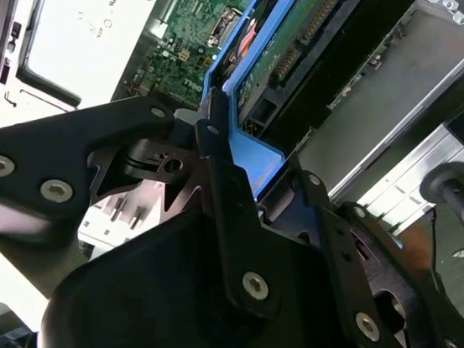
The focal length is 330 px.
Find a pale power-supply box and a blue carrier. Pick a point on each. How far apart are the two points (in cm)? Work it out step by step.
Pale power-supply box: at (87, 24), depth ≈ 26.7 cm
Blue carrier: at (252, 163), depth ≈ 13.8 cm
Difference across the image ≈ 16.1 cm
Depth difference = 26.7 - 13.8 = 12.9 cm
Straight-line distance = √(difference across the image² + depth difference²) = √(16.1² + 12.9²) = 20.6 cm
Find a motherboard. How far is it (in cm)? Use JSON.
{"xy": [197, 29], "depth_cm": 40.4}
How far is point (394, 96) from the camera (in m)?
0.342
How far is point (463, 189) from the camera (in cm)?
50.3
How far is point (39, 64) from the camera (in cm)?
28.5
